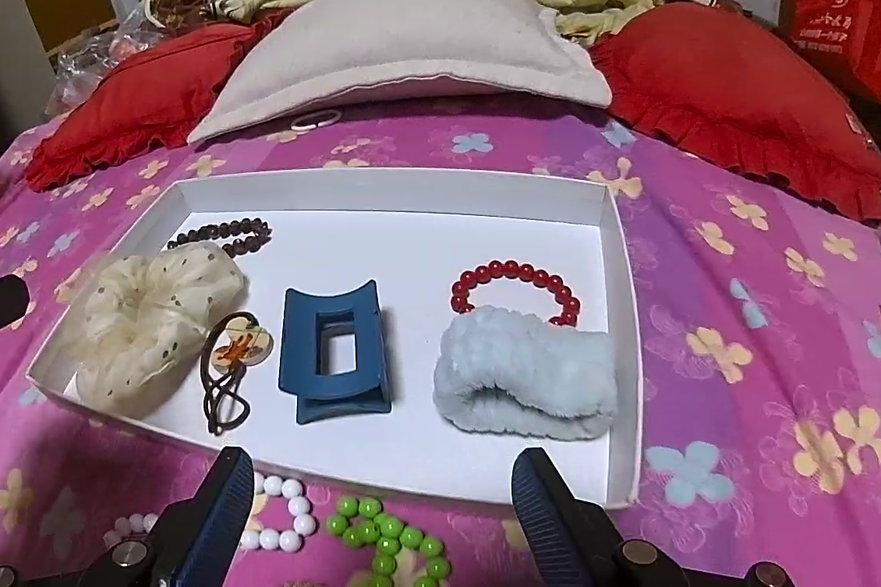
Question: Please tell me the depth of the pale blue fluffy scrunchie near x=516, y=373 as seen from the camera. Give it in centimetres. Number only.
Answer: 18.5

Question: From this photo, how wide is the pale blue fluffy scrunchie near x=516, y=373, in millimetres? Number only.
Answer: 52

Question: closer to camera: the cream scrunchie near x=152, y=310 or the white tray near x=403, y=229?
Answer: cream scrunchie

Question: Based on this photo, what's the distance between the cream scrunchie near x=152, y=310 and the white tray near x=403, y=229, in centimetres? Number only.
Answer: 17.0

